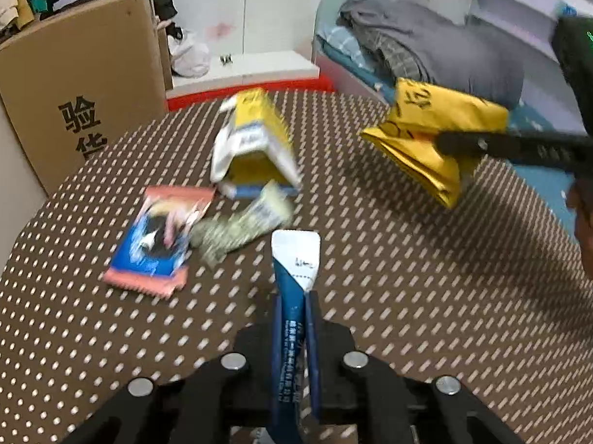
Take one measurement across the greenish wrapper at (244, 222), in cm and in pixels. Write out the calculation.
Physical span ≈ 7.4 cm
Opposite edges: (198, 249), (288, 198)
Span in the image = √((288 − 198)² + (249 − 198)²) = 103 px
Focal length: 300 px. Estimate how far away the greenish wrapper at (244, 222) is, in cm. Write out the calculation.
Depth = focal length × physical span ÷ span in the image = 300 × 7.4 ÷ 103 = 21.6 cm
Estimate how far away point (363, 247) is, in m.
0.209
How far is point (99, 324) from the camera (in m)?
0.157
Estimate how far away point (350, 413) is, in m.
0.061
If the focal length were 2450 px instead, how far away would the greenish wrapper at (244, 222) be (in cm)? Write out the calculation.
Depth = focal length × physical span ÷ span in the image = 2450 × 7.4 ÷ 103 = 176.0 cm
